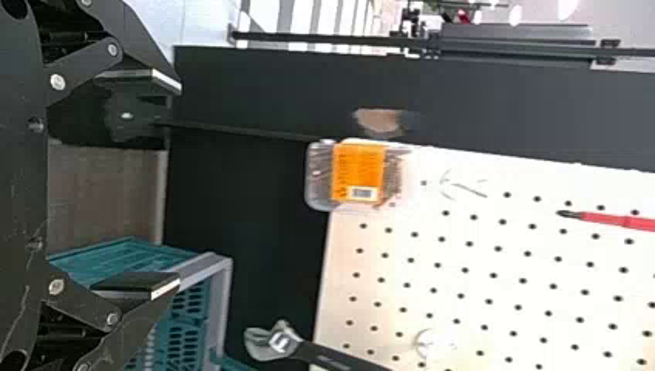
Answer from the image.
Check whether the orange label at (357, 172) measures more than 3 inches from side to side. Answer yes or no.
No.
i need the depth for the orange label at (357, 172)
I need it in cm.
28.9
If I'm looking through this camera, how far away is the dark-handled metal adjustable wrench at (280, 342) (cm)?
31.5
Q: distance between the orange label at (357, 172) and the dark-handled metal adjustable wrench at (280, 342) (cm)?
17.7
